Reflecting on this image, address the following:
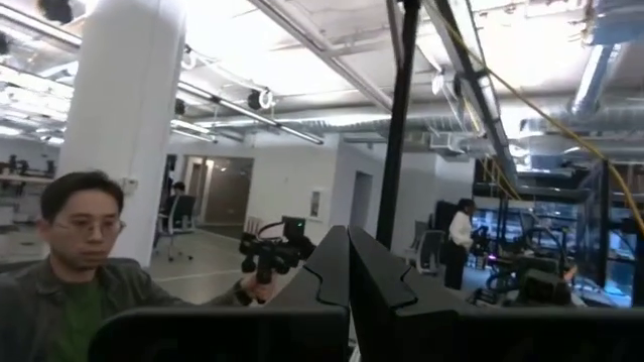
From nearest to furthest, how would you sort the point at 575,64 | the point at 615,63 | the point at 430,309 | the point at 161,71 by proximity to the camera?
1. the point at 430,309
2. the point at 161,71
3. the point at 615,63
4. the point at 575,64

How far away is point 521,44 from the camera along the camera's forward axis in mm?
2716

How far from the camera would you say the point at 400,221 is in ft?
16.075

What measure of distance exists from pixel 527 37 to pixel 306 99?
8.693 feet

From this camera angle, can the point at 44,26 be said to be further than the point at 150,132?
Yes

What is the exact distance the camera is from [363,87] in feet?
11.973

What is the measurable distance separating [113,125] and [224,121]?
3.037m

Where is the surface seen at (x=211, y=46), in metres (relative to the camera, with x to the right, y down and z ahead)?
(-1.157, -1.399, 3.403)

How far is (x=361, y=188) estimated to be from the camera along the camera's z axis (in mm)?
5323

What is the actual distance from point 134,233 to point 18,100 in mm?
3530

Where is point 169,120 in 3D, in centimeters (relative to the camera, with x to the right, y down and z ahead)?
(-113.6, -45.1, 243.2)

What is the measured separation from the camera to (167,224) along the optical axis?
4170 millimetres

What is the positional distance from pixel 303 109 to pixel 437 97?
1.779m

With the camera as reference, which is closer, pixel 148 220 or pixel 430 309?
pixel 430 309

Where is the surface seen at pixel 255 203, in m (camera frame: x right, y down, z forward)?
(-1.062, 0.355, 5.231)

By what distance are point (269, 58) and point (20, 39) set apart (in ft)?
8.265

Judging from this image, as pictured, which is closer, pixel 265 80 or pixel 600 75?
pixel 600 75

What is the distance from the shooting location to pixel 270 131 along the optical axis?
533.3 cm

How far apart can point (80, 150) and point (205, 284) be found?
193.4 centimetres

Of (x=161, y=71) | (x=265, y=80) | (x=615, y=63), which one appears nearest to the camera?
(x=161, y=71)

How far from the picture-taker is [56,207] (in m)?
0.771

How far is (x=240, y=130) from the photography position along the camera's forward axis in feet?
17.478

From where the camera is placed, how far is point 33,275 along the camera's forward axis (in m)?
0.786
